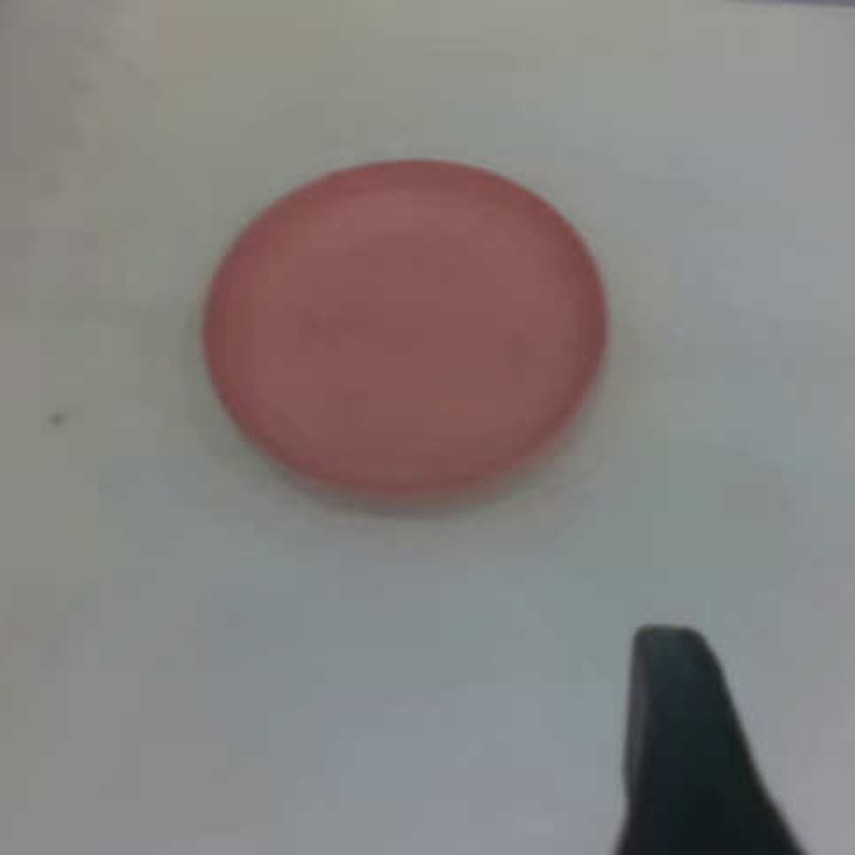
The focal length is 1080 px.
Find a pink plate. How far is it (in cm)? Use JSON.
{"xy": [403, 326], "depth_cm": 56.1}
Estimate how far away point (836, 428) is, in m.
0.523
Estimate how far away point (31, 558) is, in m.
0.512
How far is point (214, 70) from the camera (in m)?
0.672
